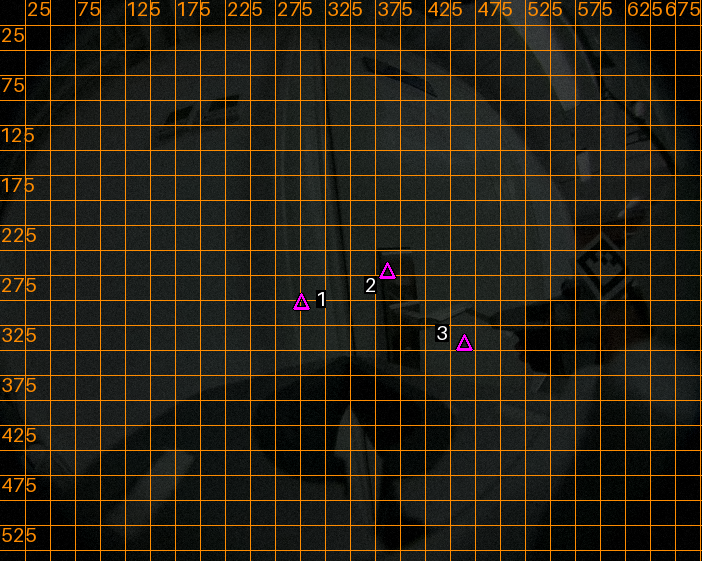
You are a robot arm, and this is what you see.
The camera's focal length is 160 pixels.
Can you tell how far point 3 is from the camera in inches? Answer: about 13.4 in
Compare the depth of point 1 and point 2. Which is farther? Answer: point 2
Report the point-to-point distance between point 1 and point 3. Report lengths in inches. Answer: about 15.2 in
